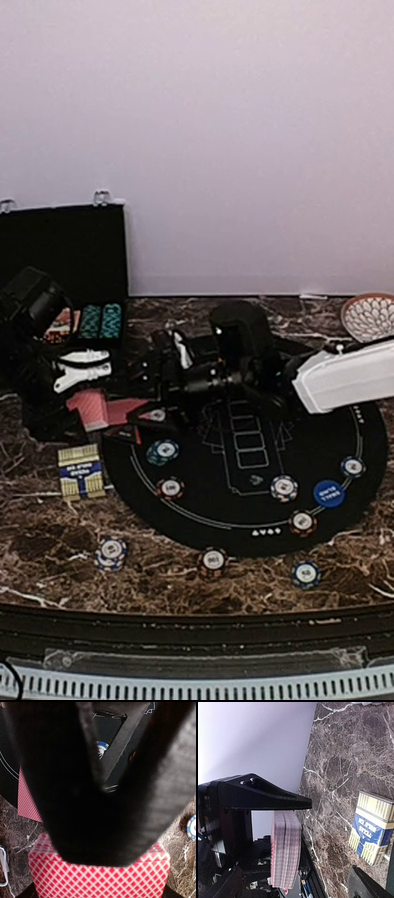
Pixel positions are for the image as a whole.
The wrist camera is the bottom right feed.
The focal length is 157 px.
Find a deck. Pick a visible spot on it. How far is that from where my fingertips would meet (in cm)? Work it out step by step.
Where the fingertips would meet: pixel (295, 877), depth ~ 9.4 cm
Deck: pixel (286, 850), depth ~ 10.7 cm
Ahead = object depth - fingertip depth = 10.7 - 9.4 = 1.3 cm
Right of the fingertips ~ -0.7 cm
Down from the fingertips ~ -1.5 cm
Straight-line distance = sqrt(ahead**2 + right**2 + down**2) = sqrt(1.3**2 + (-0.7)**2 + (-1.5)**2) = 2.1 cm
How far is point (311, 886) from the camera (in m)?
0.408
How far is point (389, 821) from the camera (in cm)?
16.7
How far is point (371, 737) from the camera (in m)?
0.216
